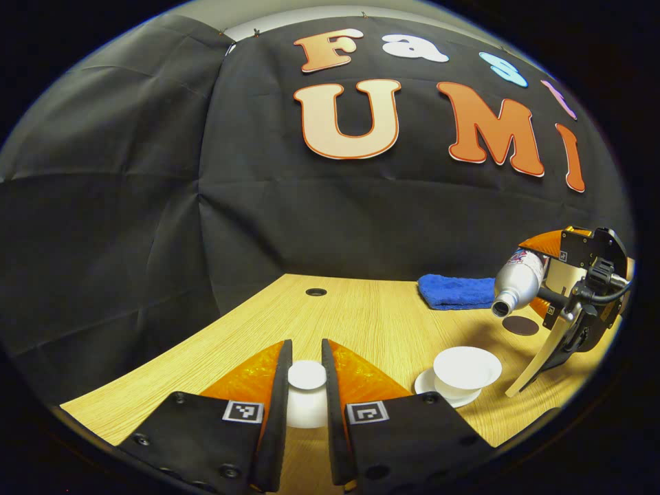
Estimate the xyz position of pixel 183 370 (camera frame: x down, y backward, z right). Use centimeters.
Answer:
(18.9, -20.1, -18.9)

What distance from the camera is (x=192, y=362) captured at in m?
0.224

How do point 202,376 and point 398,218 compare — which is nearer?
point 202,376

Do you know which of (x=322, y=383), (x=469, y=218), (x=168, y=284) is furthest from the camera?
(x=469, y=218)

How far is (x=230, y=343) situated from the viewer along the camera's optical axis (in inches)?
11.76

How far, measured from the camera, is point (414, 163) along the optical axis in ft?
1.763

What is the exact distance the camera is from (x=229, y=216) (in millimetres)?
627

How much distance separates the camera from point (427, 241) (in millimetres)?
596

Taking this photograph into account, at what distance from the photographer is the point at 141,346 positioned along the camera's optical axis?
356 millimetres

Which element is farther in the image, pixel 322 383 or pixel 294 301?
pixel 294 301

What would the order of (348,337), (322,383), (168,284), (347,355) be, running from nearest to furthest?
(322,383), (347,355), (348,337), (168,284)

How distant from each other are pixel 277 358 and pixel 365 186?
566 millimetres

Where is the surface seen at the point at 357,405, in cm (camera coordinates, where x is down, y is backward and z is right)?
(7.0, -6.5, 1.3)

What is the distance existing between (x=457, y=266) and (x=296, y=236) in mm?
508

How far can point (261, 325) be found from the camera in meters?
0.381

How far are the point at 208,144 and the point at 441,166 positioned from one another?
2.329ft

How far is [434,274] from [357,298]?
26.8cm

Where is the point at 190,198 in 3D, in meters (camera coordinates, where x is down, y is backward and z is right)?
(-0.171, -0.545, -0.411)

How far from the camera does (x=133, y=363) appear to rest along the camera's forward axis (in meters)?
0.313

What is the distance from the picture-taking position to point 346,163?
585mm

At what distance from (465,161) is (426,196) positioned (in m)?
0.175

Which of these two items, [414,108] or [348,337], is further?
[414,108]

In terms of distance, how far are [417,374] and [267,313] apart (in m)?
0.325
